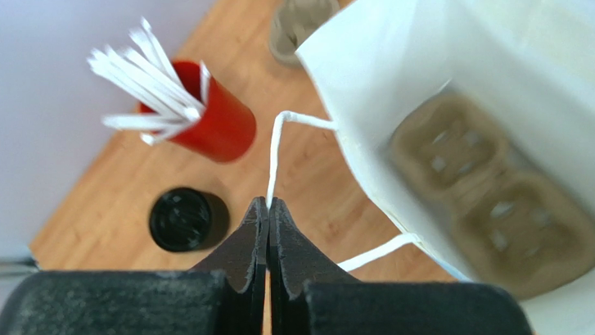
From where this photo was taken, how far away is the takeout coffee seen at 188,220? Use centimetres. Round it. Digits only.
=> 48
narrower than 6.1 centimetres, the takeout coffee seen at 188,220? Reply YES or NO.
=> NO
